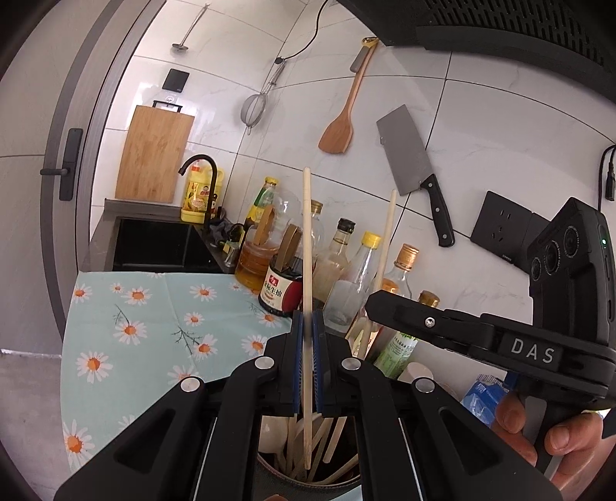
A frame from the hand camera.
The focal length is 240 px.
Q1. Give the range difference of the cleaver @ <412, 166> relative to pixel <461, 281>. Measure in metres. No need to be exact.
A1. 0.05

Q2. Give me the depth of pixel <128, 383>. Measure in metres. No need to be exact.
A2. 0.21

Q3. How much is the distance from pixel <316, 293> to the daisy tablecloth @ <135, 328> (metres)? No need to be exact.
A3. 0.35

